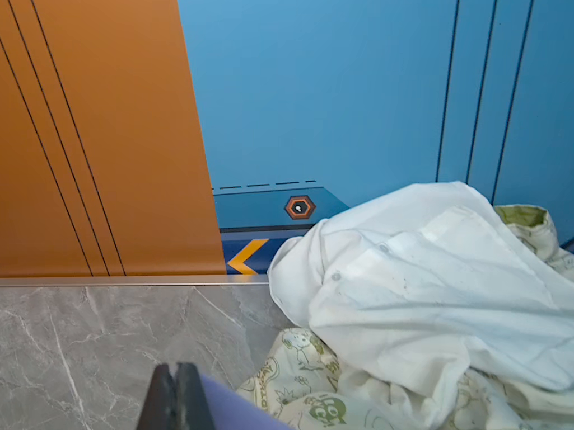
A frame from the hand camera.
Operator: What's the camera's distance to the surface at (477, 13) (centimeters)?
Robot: 49.0 centimeters
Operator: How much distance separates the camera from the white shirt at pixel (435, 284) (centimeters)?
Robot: 54.8 centimeters
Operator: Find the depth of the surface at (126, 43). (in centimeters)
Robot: 46.1 centimeters
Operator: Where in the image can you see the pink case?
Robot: Not in view
